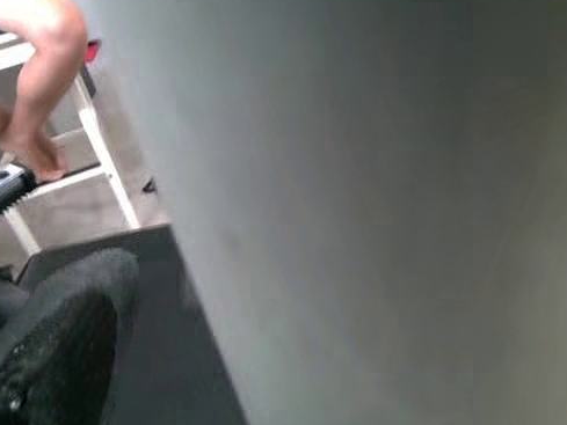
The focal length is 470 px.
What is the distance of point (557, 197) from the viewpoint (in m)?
0.063

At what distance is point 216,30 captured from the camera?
7.1cm

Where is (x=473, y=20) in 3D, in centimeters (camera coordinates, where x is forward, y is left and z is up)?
(6.5, -2.6, 2.6)

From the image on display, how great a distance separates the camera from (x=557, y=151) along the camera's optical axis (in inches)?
2.95

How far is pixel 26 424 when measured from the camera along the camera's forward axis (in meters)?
0.059

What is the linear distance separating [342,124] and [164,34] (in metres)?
0.032

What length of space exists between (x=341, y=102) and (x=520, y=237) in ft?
0.100

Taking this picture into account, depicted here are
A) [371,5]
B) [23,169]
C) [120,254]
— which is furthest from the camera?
[23,169]

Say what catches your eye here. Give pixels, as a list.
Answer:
- white stool (113, 180)

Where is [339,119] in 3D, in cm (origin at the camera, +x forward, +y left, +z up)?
(7.3, -0.8, 1.4)

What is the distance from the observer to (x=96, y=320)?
0.075 metres

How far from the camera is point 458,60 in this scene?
67 mm

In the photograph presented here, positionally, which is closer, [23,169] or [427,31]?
[427,31]

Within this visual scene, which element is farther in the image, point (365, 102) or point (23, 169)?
point (23, 169)

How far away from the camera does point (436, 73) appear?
6.8 centimetres

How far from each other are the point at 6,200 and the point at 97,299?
0.403ft

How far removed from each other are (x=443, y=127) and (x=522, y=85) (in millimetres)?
12

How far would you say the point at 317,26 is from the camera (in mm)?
67
